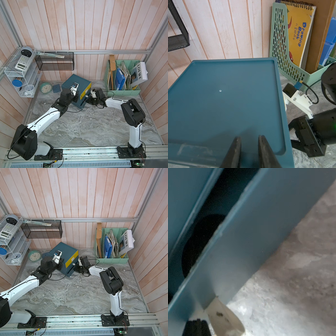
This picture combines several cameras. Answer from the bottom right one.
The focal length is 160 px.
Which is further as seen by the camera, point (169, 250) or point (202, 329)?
point (202, 329)

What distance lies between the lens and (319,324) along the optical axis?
0.383ft

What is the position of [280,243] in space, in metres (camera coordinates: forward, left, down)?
(0.119, -0.017, -0.006)

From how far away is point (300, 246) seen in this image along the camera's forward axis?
0.385 feet

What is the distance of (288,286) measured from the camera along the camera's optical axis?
122 mm

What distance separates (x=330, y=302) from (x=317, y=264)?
20 mm

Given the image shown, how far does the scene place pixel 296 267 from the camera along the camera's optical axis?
0.119m

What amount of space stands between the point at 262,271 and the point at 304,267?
2.6 centimetres

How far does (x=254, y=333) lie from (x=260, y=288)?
3.2cm

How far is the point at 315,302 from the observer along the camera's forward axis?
0.383ft

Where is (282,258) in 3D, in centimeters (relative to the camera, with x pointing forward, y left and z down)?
(12.2, -1.8, 0.3)

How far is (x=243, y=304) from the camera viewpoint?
13.6cm

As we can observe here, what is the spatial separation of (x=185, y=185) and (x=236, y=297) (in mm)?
110

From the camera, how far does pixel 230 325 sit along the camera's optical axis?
0.094 m

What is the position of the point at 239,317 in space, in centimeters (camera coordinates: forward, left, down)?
(13.8, 1.1, 4.9)

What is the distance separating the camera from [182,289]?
6.4 centimetres

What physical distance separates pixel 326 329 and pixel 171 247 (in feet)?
0.332

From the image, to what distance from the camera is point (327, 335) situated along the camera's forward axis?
0.116 m

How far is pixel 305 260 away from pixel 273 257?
19 millimetres

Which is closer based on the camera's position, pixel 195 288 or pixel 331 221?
pixel 195 288

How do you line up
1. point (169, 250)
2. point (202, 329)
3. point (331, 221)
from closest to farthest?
point (169, 250) < point (202, 329) < point (331, 221)

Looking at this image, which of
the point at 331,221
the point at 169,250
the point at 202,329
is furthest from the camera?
the point at 331,221
